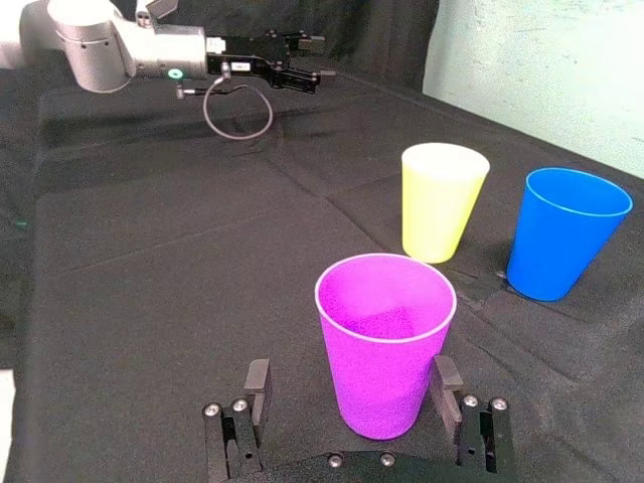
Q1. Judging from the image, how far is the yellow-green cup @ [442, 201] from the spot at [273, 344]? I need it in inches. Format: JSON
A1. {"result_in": 6.1}

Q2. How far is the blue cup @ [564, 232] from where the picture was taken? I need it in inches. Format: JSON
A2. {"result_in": 9.9}

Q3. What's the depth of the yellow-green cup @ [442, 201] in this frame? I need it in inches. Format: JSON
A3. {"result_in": 11.2}

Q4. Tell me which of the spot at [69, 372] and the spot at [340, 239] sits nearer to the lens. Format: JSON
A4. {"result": "spot at [69, 372]"}

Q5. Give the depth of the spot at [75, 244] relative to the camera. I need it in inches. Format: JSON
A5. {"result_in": 13.6}

